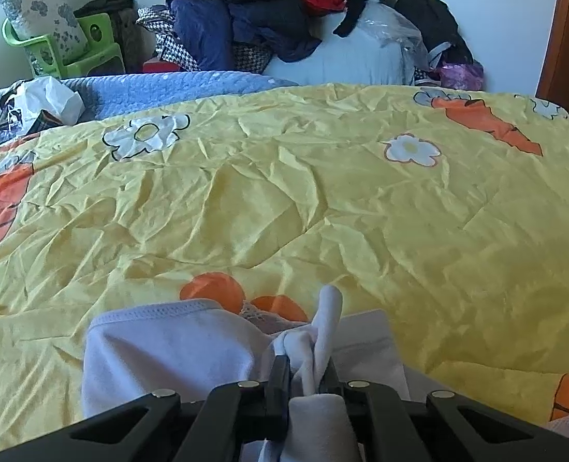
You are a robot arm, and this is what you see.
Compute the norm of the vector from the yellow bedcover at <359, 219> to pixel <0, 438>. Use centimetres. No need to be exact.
28 cm

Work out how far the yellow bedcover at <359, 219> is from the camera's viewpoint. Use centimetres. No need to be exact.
28 cm

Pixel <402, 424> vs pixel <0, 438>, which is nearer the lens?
pixel <402, 424>

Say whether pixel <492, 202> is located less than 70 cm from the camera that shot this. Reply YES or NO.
YES

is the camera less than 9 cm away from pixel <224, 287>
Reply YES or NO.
NO

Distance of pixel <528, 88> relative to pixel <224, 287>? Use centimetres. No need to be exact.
193 cm

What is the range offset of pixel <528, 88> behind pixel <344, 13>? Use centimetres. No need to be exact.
24 cm

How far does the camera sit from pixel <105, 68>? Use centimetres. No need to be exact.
164 cm

